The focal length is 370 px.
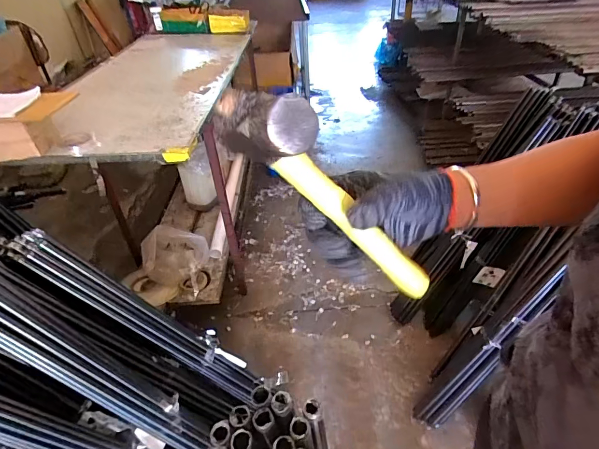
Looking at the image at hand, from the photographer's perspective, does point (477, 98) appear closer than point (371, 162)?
Yes

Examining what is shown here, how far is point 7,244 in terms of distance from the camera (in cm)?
80.4

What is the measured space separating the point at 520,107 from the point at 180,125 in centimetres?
105.4

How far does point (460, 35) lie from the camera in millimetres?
2279

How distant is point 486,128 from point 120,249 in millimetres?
1713

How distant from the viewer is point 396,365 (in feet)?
4.461

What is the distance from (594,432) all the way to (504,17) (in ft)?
6.330

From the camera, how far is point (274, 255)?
183.5 centimetres

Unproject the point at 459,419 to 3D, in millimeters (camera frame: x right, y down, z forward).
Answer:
(504, 614, 1133)

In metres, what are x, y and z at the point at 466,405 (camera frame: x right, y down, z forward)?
(0.533, 0.577, 1.147)

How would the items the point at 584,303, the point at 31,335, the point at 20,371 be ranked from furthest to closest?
the point at 20,371 > the point at 31,335 > the point at 584,303

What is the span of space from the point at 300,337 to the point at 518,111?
1.117m

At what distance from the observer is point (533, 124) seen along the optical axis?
1107mm

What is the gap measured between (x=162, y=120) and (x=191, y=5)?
4.057ft

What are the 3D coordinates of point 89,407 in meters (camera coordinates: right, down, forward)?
(-0.480, 0.421, 0.878)

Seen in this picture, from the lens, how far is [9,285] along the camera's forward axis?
2.366 ft

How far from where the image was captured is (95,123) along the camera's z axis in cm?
108.6

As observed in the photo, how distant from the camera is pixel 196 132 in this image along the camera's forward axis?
1027 millimetres

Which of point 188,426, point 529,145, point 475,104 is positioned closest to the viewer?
point 188,426

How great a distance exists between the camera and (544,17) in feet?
5.064

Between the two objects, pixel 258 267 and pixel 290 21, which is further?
pixel 290 21

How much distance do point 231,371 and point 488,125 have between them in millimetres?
1490

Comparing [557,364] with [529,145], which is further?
[529,145]
